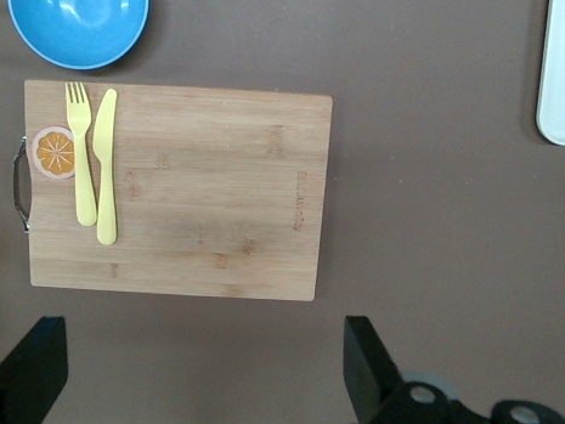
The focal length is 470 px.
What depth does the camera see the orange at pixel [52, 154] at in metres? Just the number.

0.508

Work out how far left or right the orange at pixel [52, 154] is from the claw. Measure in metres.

left 0.188

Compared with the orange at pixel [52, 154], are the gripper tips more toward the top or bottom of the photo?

bottom

